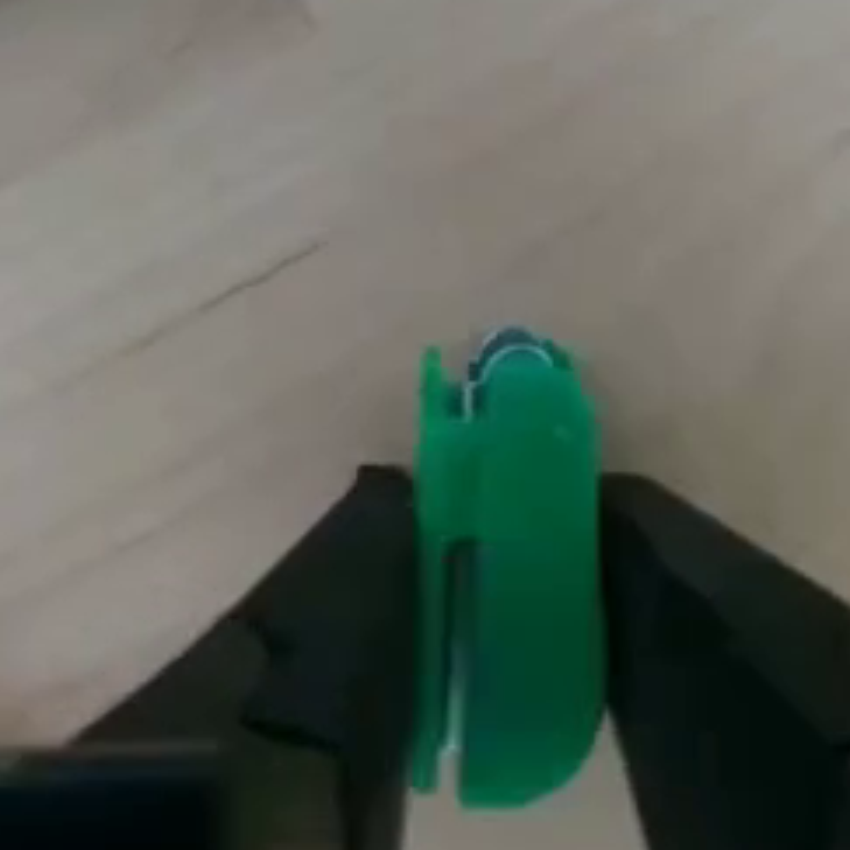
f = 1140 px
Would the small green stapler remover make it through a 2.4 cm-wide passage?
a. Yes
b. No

a

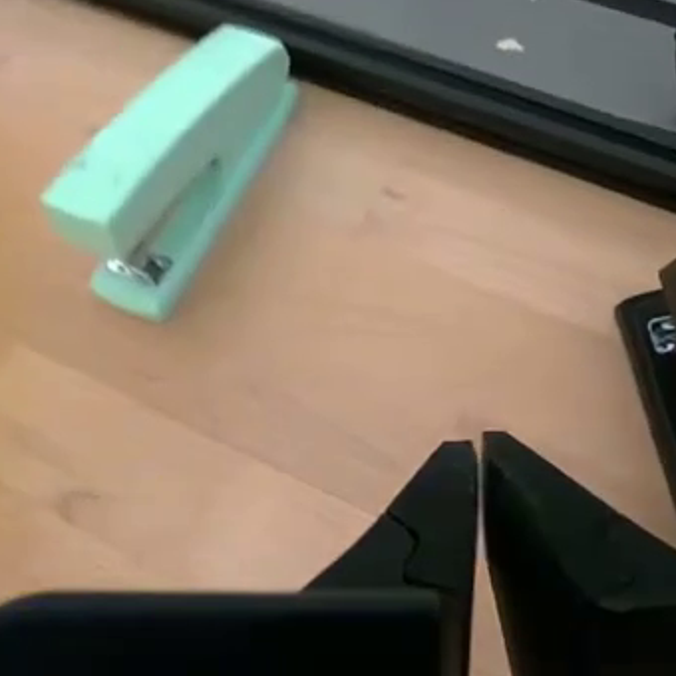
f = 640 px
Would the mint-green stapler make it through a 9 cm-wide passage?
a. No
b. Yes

b

